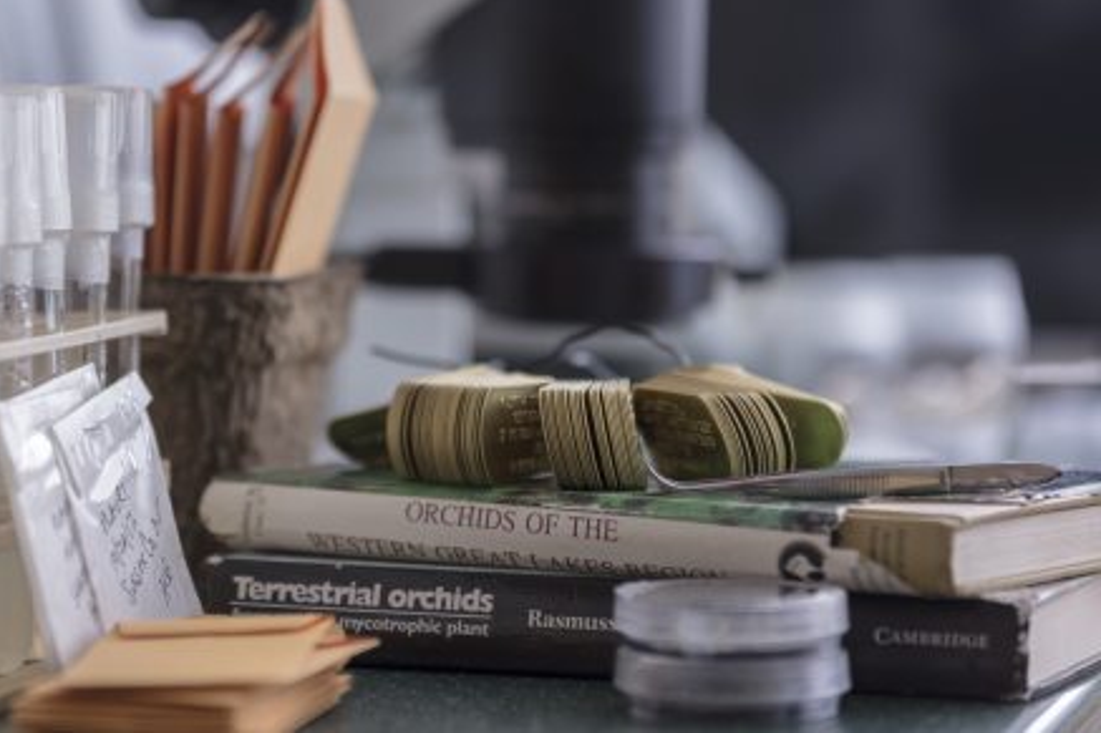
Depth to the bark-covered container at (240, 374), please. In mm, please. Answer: Approximately 1142 mm.
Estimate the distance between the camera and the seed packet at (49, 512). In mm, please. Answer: Approximately 972 mm.
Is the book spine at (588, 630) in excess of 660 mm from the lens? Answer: Yes.
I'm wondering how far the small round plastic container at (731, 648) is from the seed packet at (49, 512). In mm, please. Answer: Approximately 183 mm.
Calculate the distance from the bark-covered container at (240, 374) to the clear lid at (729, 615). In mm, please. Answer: Approximately 244 mm.
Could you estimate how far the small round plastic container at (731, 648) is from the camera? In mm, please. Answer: Approximately 951 mm.
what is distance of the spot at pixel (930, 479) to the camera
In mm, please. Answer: Approximately 1025 mm.
